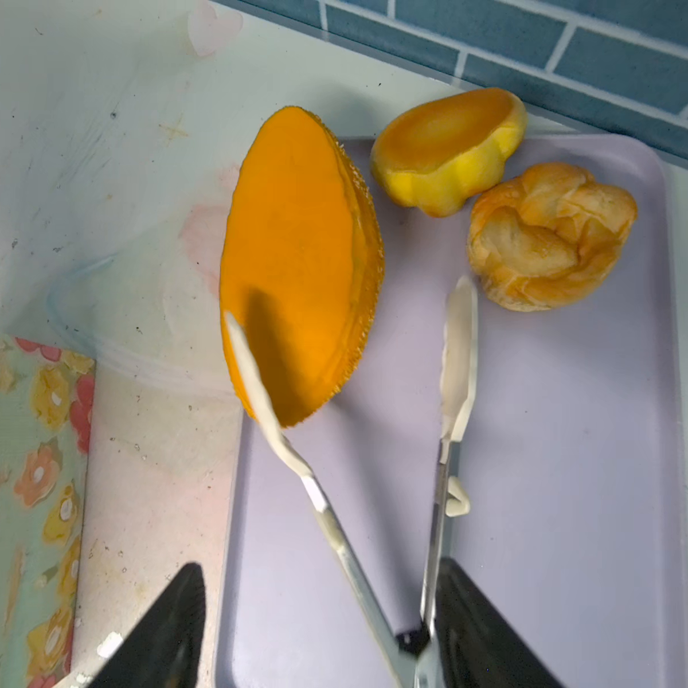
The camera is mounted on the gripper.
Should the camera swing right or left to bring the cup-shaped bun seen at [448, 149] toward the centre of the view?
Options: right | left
right
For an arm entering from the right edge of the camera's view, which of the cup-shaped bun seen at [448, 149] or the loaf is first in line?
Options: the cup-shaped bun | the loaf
the cup-shaped bun
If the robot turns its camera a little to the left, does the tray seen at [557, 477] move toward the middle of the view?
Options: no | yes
no
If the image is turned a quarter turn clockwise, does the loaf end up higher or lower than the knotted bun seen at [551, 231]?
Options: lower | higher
higher
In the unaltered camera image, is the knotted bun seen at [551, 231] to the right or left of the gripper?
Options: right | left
right
